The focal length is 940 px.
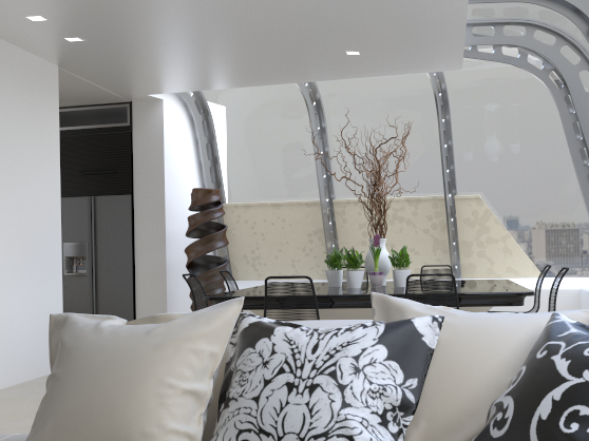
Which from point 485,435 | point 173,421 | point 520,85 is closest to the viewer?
point 485,435

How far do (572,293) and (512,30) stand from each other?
9.93ft

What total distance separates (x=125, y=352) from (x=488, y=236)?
29.6 ft

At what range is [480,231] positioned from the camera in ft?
36.0

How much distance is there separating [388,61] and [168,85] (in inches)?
102

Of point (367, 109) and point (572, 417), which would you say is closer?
point (572, 417)

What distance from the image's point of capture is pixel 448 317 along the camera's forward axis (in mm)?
2409

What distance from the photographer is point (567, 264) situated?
10.7 m

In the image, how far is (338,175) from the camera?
37.9ft

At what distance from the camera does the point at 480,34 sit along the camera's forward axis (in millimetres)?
9389

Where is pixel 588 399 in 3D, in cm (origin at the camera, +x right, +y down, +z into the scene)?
(60, 37, 186)

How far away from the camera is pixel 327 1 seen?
6880 millimetres

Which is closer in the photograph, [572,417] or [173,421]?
[572,417]

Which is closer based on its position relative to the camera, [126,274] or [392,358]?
[392,358]

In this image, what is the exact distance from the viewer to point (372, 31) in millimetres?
7783

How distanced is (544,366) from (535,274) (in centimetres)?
913

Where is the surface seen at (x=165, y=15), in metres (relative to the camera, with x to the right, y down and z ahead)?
(-0.97, -1.56, 7.30)

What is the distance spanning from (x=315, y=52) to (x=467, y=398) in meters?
6.66

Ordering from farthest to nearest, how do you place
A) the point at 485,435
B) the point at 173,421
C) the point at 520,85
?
the point at 520,85 > the point at 173,421 > the point at 485,435

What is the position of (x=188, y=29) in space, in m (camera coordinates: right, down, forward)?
(-0.85, -1.54, 7.74)

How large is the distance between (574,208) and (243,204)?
414 cm

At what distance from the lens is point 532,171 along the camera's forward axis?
34.8ft

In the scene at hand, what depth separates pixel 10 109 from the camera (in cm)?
823
